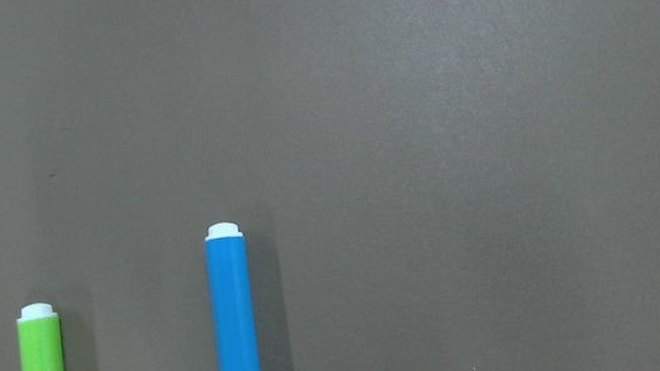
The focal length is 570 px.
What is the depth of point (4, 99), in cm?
26.8
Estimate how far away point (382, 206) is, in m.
0.232
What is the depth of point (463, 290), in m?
0.220
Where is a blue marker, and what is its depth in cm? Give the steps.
Position in the image: (230, 283)
Endpoints: (216, 344), (256, 340)
Apparent span = √((256 − 216)² + (344 − 340)²) = 40 px
Real span ≈ 1.5 cm
Distance = focal length × real span ÷ apparent span = 570 × 1.5 ÷ 40 = 21.4 cm
